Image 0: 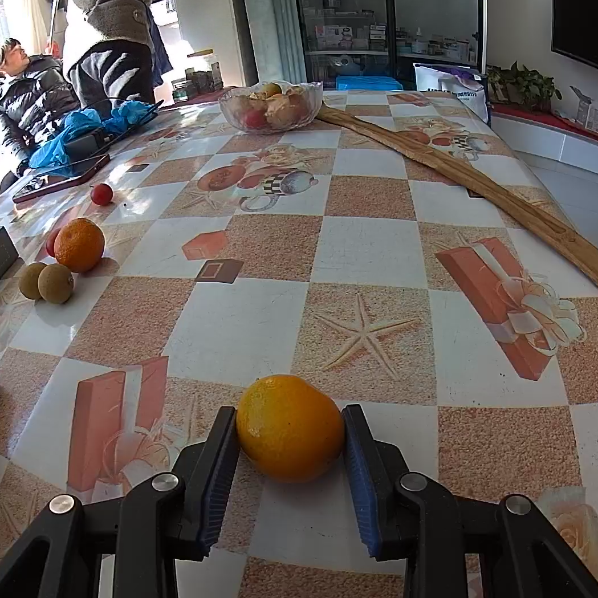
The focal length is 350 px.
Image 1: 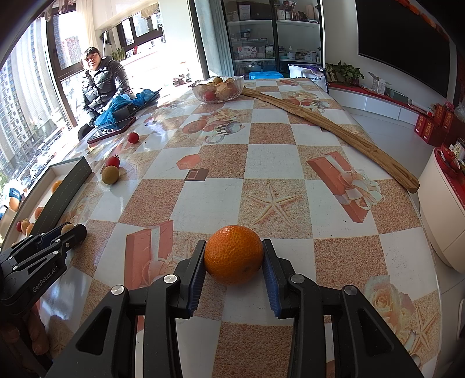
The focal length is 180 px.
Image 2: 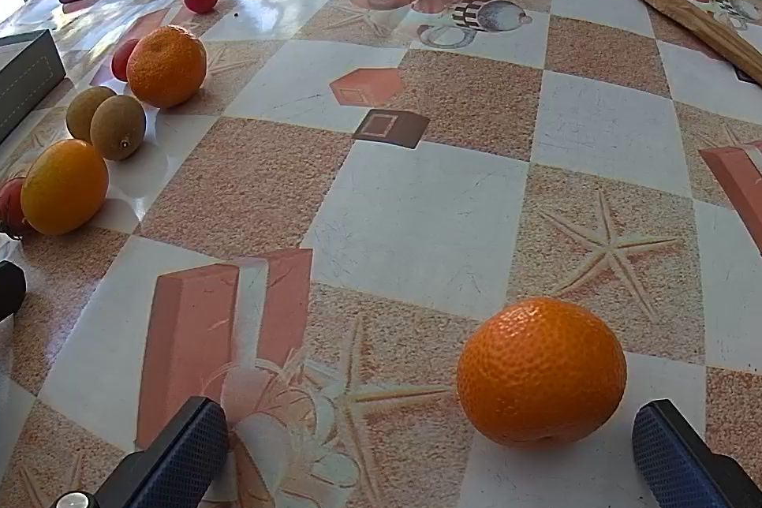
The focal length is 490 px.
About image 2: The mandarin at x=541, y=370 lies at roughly 0.087 metres from the camera.
